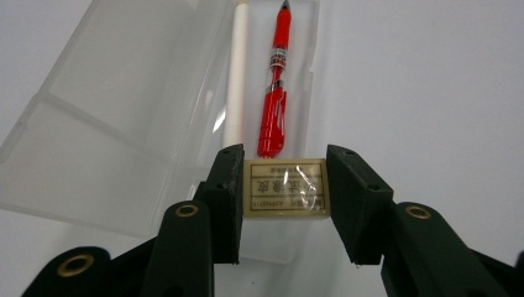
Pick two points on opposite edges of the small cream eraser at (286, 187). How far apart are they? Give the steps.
True size ~ 1.9 cm
Endpoints: (286, 160), (286, 217)
Apparent size = 217 - 160 = 57 px
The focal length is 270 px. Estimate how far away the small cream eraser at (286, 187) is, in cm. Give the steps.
Depth = focal length * true size / apparent size = 270 * 1.9 / 57 = 9.0 cm
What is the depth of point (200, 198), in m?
0.076
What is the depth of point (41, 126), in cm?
20.2
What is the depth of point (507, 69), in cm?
18.5
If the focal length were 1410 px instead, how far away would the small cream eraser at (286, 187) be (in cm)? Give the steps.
Depth = focal length * true size / apparent size = 1410 * 1.9 / 57 = 47.0 cm
